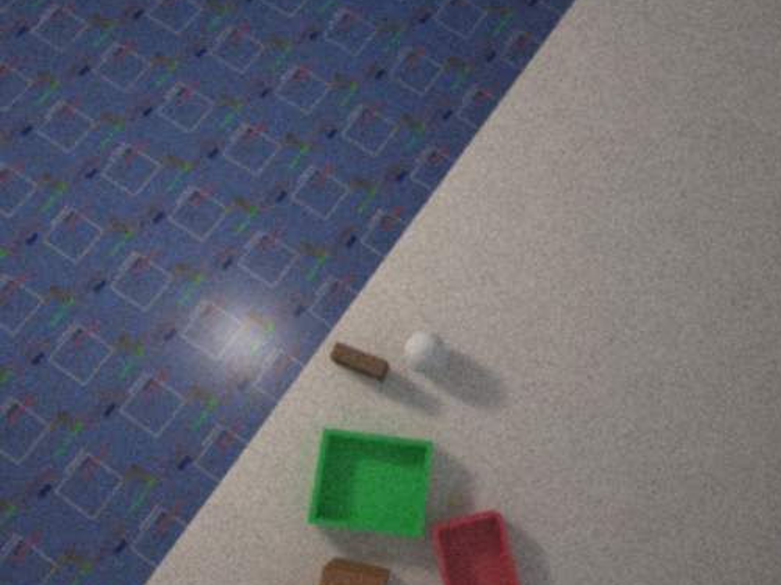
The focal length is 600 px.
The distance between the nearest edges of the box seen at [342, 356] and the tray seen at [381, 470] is 7.2 cm.
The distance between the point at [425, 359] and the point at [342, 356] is 10.7 cm.
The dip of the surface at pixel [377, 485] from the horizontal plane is 0°.
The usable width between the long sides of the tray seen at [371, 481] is 10.3 cm.
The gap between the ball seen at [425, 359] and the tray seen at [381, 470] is 8.7 cm.
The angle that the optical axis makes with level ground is 71°.
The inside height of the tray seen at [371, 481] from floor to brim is 2.6 cm.
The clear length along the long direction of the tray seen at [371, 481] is 12.6 cm.
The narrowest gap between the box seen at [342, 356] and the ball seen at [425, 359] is 2.3 cm.
